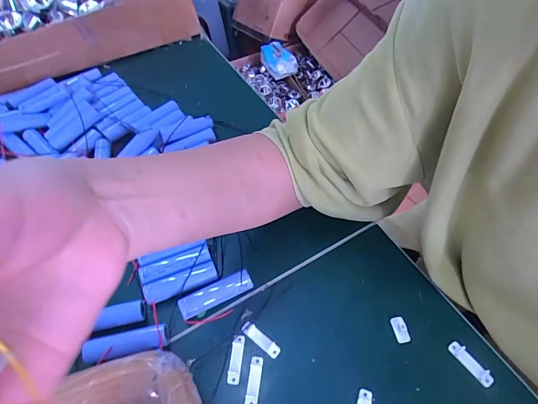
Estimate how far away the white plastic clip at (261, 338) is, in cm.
30.6
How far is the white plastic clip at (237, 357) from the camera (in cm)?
29.7
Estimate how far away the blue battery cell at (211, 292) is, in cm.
32.5
